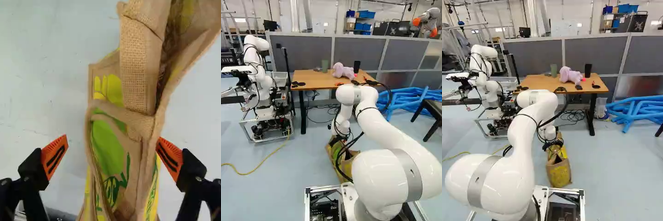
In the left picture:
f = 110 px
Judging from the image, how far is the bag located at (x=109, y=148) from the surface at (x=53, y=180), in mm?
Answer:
349 mm
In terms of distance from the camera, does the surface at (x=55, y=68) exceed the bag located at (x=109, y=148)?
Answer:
yep
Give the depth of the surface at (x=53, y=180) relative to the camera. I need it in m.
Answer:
0.427 m
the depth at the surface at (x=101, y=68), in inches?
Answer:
12.0 in
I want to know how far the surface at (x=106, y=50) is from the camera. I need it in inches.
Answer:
13.5 in
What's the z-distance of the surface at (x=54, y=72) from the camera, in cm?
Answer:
35.8 cm
